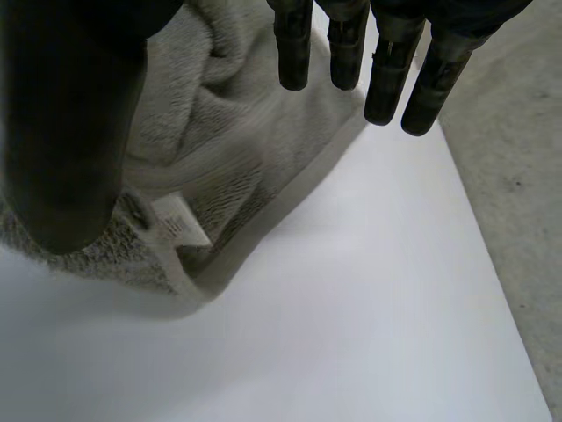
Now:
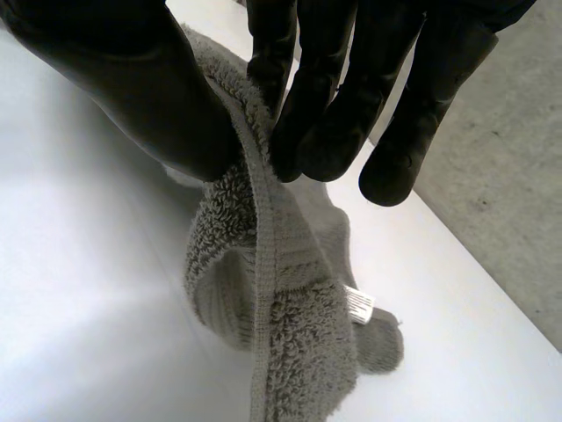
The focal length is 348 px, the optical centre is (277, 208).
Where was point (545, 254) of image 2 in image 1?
[557, 254]
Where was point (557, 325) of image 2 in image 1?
[534, 324]
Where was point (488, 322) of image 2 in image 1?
[470, 296]
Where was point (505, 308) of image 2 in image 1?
[491, 291]
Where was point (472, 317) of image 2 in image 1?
[457, 286]
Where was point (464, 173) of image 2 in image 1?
[511, 146]
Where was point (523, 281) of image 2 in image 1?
[521, 273]
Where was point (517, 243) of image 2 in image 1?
[533, 234]
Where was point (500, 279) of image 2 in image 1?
[498, 263]
